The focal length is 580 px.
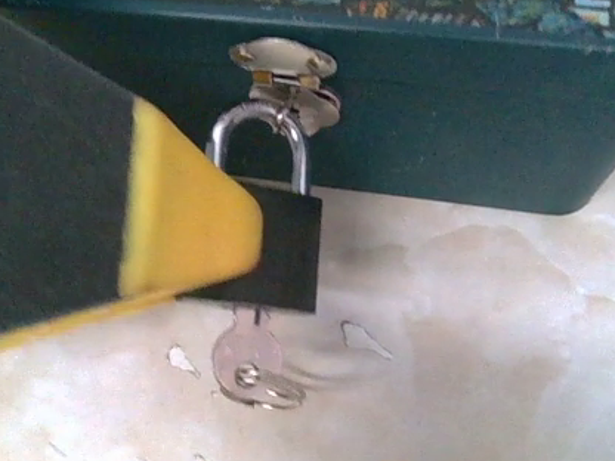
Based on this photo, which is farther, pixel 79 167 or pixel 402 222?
pixel 402 222

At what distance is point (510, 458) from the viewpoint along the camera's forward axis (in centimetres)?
14.9

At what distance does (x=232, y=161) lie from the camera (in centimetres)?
18.0

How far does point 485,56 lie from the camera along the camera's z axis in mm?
118

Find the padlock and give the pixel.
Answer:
[284, 250]

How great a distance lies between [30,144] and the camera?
82mm

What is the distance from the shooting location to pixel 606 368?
156 mm

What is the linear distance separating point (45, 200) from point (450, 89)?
0.086 m

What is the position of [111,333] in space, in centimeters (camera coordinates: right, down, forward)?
(-5.9, 3.1, 17.1)

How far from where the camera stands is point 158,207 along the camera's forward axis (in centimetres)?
9.8

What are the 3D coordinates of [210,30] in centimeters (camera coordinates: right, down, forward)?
(-2.0, -4.2, 12.4)

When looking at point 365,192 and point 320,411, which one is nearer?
point 320,411

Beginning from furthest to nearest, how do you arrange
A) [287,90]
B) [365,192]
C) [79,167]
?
[365,192] > [287,90] > [79,167]

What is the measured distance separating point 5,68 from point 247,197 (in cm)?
5.4

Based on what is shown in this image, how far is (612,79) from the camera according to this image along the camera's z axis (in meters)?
0.115

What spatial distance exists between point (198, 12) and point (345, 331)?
0.092 metres

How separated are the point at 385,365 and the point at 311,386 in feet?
0.071

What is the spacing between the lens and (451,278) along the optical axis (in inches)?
6.67
